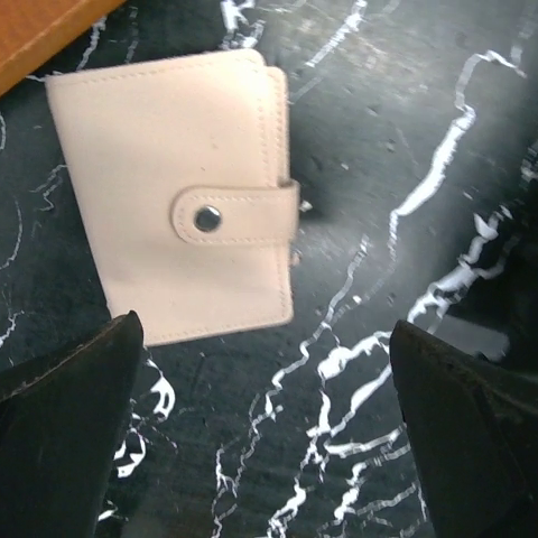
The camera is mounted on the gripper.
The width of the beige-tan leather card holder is 7.7 centimeters.
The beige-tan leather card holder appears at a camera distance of 14.4 centimeters.
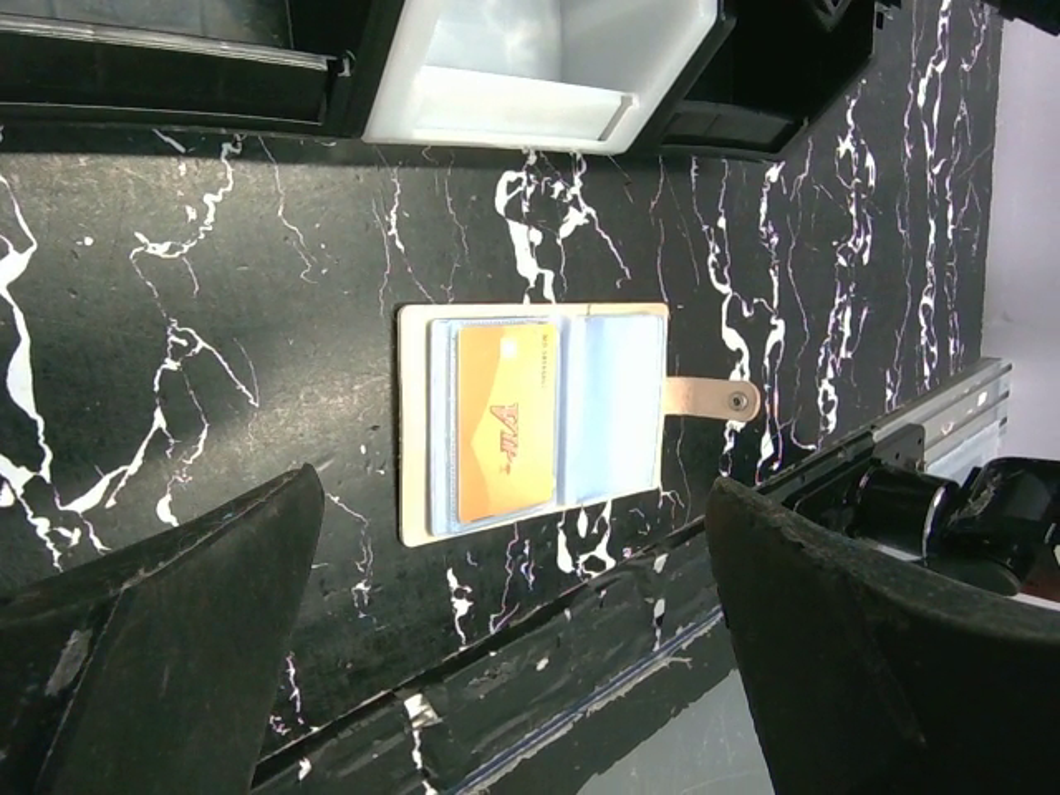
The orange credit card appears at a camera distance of 28.7 centimeters.
